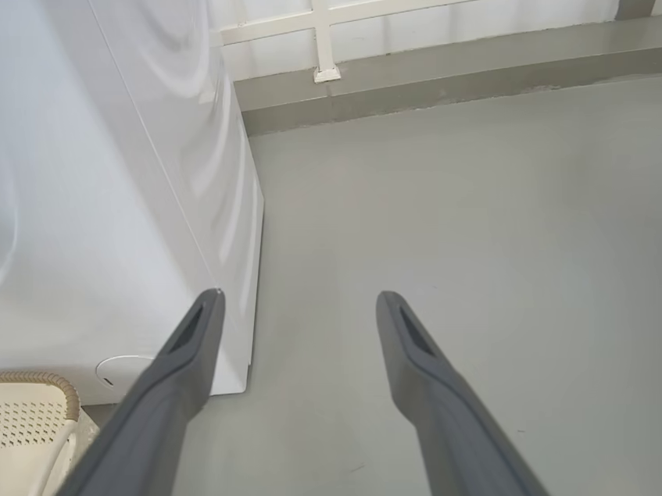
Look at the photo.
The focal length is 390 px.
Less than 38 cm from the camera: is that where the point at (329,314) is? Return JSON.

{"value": false}

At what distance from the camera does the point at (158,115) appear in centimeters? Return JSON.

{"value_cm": 29.3}

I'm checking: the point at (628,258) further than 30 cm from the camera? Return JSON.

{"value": true}

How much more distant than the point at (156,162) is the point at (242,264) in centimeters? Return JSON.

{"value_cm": 22.6}

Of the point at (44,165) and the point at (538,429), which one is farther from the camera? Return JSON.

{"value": "point at (538,429)"}

